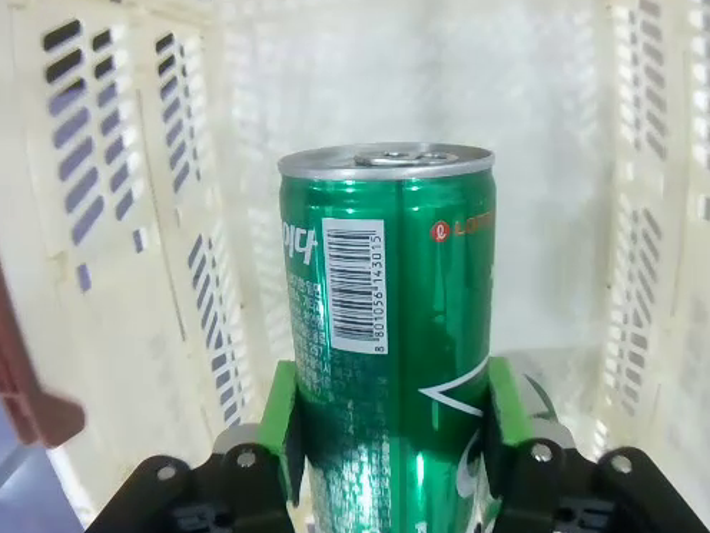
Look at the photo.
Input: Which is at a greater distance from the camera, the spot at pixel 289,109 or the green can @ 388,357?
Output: spot at pixel 289,109
